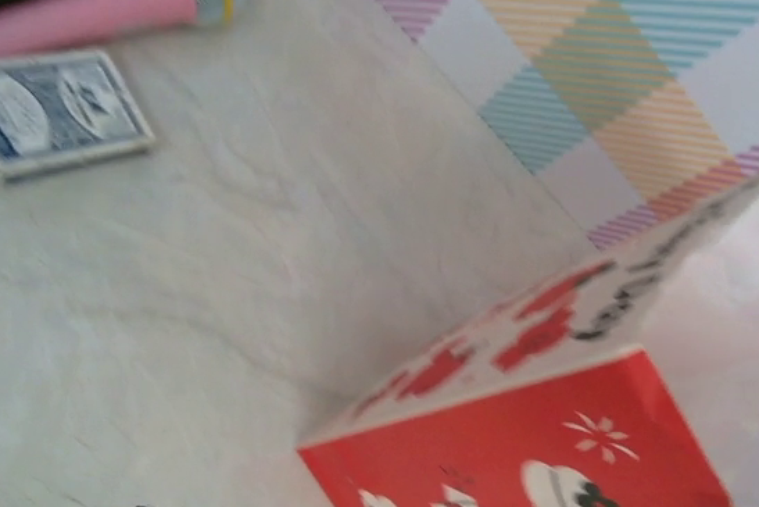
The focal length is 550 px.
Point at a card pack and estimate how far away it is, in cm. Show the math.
Pixel: (63, 110)
Opposite edges: (49, 54), (73, 163)
Span in pixels = sqrt((73 - 49)**2 + (163 - 54)**2) = 112 px
Actual span ~ 6.8 cm
Depth = focal length * actual span / span in pixels = 550 * 6.8 / 112 = 33.4 cm
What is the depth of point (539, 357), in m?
0.20
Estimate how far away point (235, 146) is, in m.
0.39
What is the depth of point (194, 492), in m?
0.32
